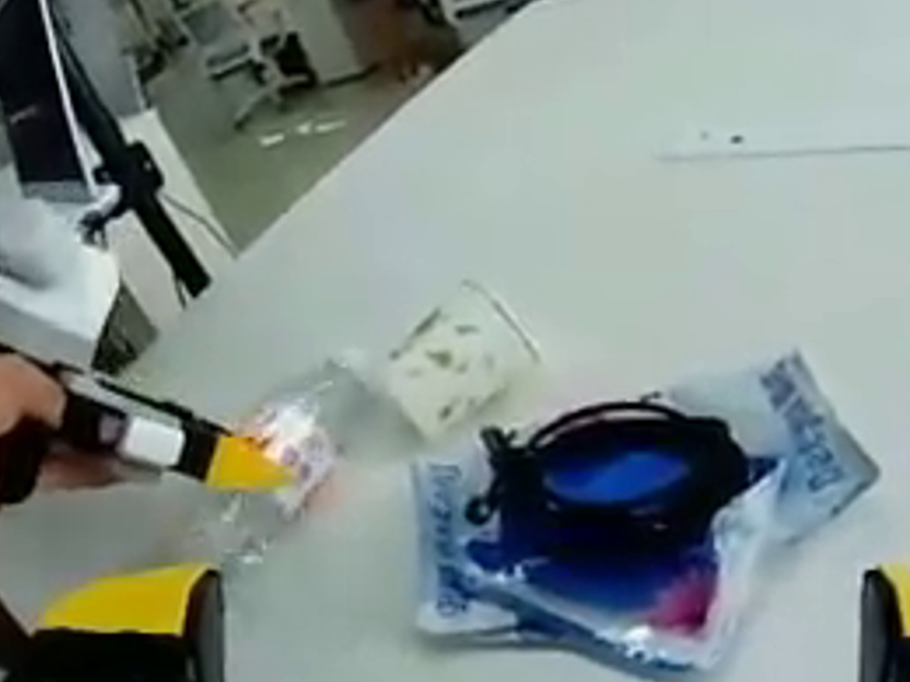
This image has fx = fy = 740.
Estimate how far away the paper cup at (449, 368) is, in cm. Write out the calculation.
True size ≈ 8.3 cm
Endpoints: (400, 412), (510, 315)
Size in the image = sqrt((510 - 400)^2 + (412 - 315)^2) = 147 px
Distance = focal length * true size / size in the image = 740 * 8.3 / 147 = 41.8 cm
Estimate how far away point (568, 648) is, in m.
0.284
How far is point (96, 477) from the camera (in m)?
0.337
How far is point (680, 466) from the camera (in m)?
0.324
